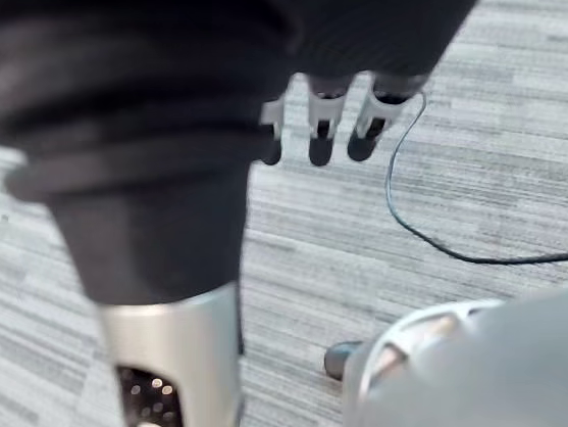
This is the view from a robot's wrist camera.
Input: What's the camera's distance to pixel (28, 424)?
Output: It's about 61.2 cm away.
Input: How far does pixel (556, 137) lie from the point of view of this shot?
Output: Looks like 54.2 cm.
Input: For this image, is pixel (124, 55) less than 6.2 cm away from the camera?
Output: yep
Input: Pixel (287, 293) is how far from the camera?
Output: Around 56.1 cm.
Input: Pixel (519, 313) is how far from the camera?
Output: Maybe 16.4 cm.
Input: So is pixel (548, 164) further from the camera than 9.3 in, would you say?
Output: yep
